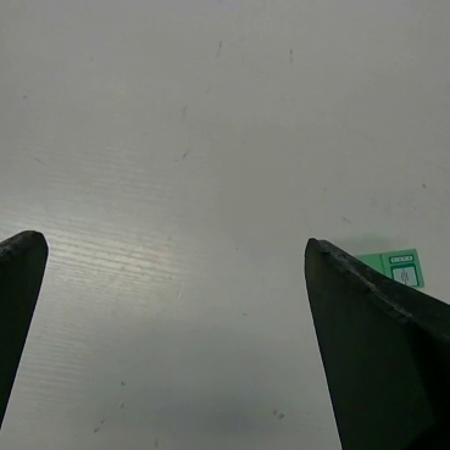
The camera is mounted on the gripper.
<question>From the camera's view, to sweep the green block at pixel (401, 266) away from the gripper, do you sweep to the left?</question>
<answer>no</answer>
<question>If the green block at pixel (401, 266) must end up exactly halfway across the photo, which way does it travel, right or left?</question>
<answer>left</answer>
